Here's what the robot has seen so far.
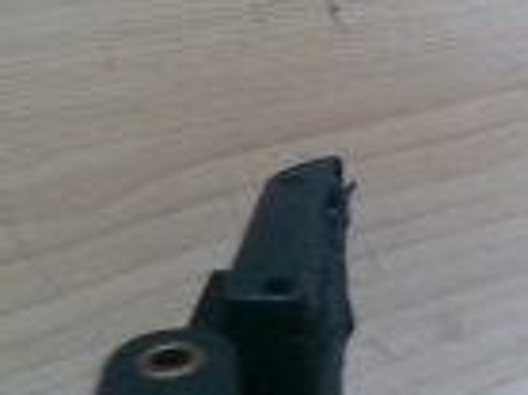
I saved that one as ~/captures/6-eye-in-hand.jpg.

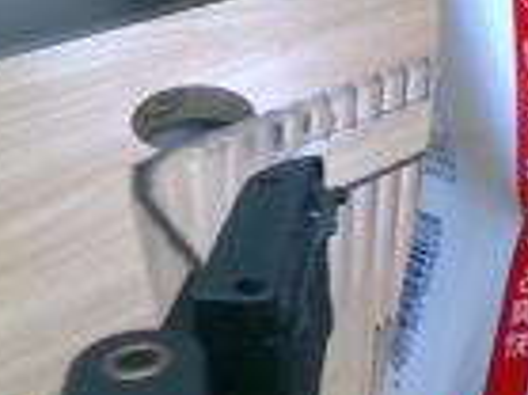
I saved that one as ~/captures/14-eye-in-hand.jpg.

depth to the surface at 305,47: 38.7 cm
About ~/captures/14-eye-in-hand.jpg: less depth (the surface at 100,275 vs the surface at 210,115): the surface at 100,275
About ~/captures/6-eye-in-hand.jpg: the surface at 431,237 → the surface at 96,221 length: 7.9 cm
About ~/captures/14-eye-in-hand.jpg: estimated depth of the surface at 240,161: 14.2 cm
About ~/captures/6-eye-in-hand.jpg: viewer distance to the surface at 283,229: 8.6 cm
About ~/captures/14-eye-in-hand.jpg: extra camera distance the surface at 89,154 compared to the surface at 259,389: 24.8 cm
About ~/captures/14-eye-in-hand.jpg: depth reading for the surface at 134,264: 27.5 cm
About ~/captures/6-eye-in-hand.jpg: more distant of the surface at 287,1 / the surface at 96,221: the surface at 287,1
